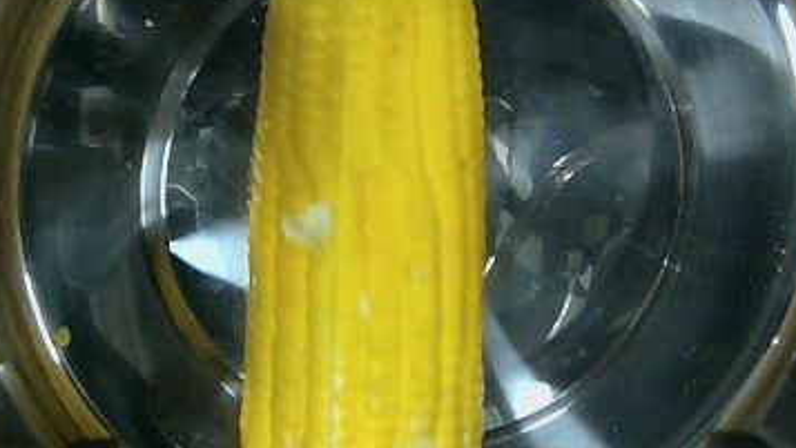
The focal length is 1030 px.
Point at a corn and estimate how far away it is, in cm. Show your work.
Pixel: (369, 148)
Opposite edges: (253, 198), (482, 202)
Size in the image = √((482 − 253)² + (202 − 198)²) = 229 px
Actual size ≈ 4.6 cm
Depth = focal length × actual size ÷ size in the image = 1030 × 4.6 ÷ 229 = 20.7 cm
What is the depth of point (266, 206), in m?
0.206
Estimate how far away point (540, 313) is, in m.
0.262
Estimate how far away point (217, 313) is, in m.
0.256
